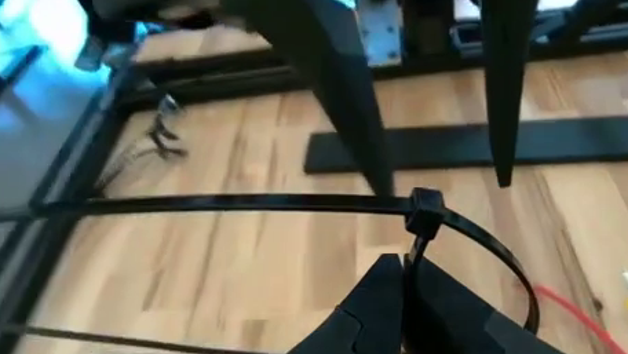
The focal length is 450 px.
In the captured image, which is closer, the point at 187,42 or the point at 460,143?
the point at 460,143

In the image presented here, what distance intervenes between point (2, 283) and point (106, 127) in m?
0.198

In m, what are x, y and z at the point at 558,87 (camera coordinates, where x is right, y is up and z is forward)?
(0.250, 0.092, 0.434)

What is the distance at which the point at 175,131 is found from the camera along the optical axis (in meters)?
0.524

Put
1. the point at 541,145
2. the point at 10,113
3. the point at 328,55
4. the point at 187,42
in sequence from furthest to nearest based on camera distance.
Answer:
1. the point at 10,113
2. the point at 187,42
3. the point at 541,145
4. the point at 328,55

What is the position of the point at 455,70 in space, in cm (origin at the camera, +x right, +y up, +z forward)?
(15.8, 11.8, 48.7)

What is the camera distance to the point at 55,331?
1.200ft

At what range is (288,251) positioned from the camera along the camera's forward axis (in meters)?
0.375

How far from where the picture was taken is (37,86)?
2.498 metres

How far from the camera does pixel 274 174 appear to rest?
441 millimetres

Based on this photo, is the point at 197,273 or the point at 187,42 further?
the point at 187,42

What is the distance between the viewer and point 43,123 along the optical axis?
2.232 metres

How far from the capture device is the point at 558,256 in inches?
12.30

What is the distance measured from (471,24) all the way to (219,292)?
392mm

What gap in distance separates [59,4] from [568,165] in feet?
11.674

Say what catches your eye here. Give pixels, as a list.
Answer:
- looped black zip tie (499,251)

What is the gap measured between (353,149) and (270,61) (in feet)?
1.408

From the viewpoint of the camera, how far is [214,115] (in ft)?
1.736
